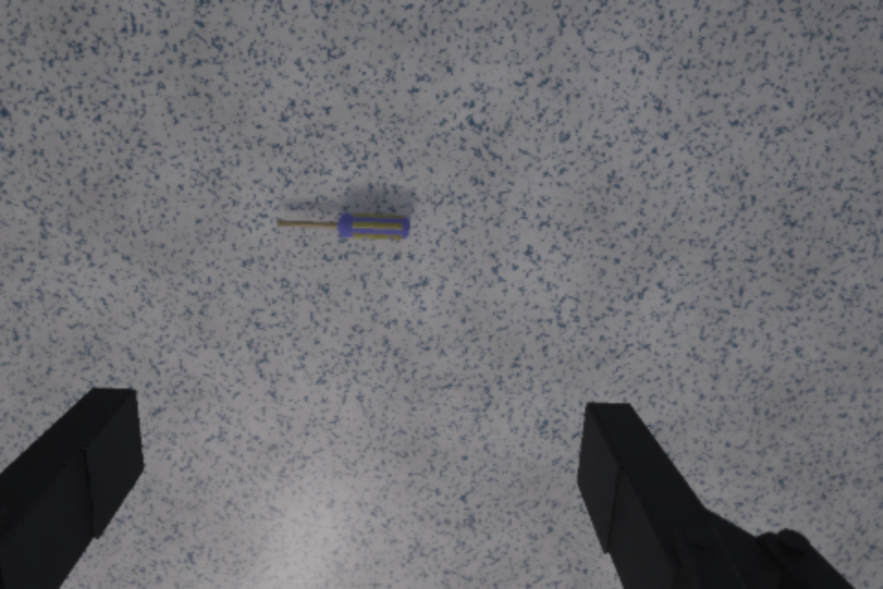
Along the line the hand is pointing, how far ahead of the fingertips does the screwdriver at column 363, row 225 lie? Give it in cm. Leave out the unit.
25.6
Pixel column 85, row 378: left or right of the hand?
left
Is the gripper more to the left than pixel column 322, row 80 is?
No.
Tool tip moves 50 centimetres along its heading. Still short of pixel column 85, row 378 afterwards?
No.
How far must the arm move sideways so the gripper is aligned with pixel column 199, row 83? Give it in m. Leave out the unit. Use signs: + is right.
-0.124
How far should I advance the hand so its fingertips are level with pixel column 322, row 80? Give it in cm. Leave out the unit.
27.1
